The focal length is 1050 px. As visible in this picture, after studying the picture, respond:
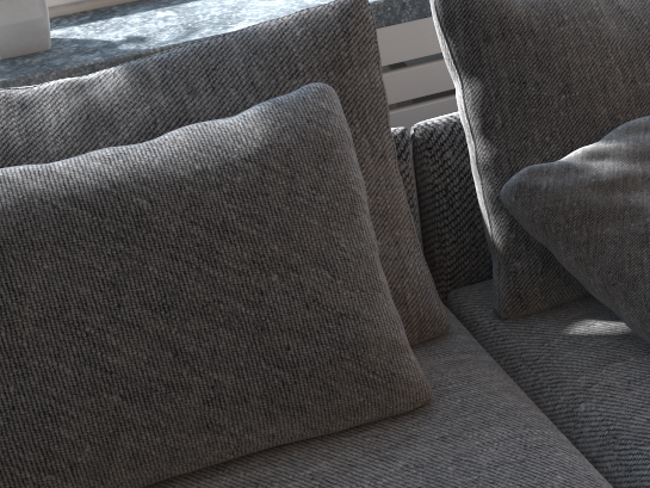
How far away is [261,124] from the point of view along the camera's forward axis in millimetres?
1324

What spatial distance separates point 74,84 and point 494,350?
0.70m

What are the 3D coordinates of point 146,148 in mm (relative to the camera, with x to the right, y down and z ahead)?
(-217, -116, 1304)

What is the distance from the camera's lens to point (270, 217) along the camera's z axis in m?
1.29

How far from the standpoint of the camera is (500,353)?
1535 millimetres

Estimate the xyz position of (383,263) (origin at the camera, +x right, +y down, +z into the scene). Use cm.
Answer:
(8, 3, 146)

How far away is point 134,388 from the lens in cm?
123

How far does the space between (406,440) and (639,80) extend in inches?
25.0

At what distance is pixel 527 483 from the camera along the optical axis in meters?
1.21

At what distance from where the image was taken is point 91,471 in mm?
1227

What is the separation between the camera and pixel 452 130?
1614 mm

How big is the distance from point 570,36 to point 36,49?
83 cm

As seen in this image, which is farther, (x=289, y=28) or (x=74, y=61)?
(x=74, y=61)

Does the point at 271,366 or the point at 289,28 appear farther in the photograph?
the point at 289,28

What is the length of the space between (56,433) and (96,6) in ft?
3.15

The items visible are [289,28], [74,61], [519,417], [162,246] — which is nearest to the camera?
[162,246]

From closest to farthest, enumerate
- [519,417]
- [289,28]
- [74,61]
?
[519,417] < [289,28] < [74,61]

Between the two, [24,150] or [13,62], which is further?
[13,62]

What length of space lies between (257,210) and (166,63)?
28 cm

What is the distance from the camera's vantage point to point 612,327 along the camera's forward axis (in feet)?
4.84

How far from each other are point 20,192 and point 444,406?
1.93ft

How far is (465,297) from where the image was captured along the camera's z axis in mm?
1657

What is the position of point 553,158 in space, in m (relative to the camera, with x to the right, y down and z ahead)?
(0.33, -0.12, 1.51)
